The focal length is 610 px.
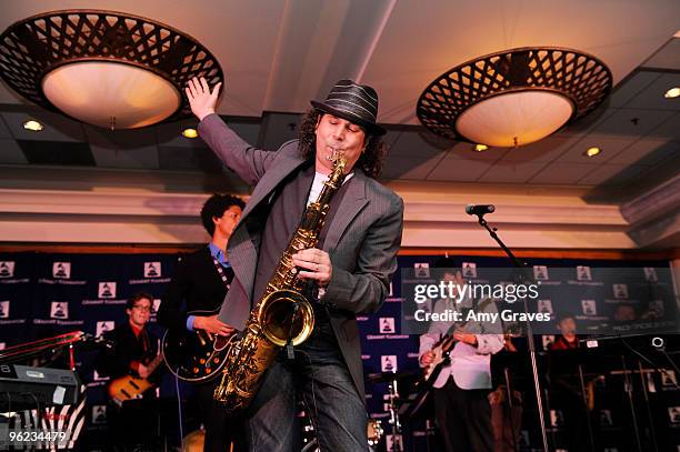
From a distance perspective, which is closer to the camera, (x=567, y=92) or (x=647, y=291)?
(x=567, y=92)

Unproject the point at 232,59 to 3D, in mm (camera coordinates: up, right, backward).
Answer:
(1408, -906, -5121)

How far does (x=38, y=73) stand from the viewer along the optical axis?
185 inches

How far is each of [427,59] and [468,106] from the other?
551mm

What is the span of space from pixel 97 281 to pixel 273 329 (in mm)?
6426

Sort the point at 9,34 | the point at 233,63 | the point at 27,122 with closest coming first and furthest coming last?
1. the point at 9,34
2. the point at 233,63
3. the point at 27,122

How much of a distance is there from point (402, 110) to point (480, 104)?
0.99 m

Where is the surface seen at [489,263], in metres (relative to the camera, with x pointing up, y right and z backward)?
(-0.55, 2.17, -8.80)

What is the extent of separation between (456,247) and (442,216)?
0.61 m

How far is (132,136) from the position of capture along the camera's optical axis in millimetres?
6762

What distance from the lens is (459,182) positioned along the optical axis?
8609mm

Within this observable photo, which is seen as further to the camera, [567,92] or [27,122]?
[27,122]

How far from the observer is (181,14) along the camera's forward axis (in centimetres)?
453

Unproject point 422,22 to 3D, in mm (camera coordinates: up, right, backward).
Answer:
(1553, 632, -4629)

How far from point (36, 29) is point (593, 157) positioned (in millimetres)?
6410

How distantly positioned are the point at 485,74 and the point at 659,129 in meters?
3.18

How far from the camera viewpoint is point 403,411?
5.82 metres

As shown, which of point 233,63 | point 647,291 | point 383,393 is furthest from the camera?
point 647,291

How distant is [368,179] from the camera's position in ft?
6.88

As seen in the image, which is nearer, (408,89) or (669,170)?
(408,89)

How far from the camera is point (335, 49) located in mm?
5188

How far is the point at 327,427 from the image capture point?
177 cm

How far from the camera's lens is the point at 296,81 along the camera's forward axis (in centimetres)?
563
